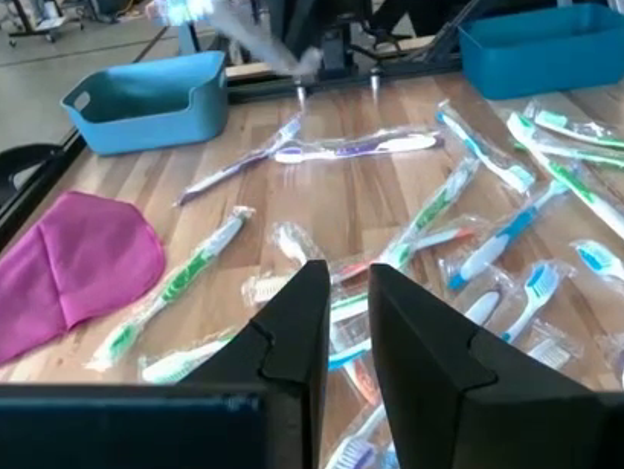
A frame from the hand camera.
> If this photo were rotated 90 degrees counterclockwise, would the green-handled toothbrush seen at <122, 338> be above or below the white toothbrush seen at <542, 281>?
Below.
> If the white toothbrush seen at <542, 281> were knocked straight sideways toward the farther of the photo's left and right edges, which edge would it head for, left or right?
Left.
